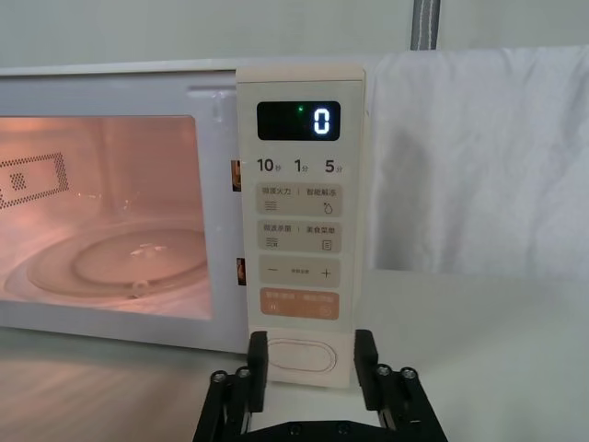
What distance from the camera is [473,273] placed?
57.8 centimetres

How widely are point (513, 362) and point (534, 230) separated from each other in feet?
0.912

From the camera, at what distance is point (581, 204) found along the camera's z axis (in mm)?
512

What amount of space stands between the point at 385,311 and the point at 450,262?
221 millimetres

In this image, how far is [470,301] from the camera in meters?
0.440

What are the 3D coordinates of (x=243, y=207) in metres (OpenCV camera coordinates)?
(-0.035, -0.011, 0.252)

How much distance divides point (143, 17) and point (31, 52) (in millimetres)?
293

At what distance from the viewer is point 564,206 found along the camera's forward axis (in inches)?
20.39

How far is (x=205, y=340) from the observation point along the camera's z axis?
0.295 metres

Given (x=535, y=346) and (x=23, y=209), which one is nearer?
(x=535, y=346)

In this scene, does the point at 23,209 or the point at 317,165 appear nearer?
the point at 317,165

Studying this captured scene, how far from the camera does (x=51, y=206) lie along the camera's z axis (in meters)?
0.494

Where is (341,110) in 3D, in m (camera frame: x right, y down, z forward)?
(0.030, -0.068, 0.221)

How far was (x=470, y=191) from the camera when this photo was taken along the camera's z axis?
54.1cm

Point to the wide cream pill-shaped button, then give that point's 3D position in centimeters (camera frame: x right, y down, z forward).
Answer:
(301,354), at (0.6, 10.2, 28.2)

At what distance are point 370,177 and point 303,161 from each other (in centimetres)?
35.3

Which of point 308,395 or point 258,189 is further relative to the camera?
point 308,395

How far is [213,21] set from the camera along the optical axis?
0.705 m
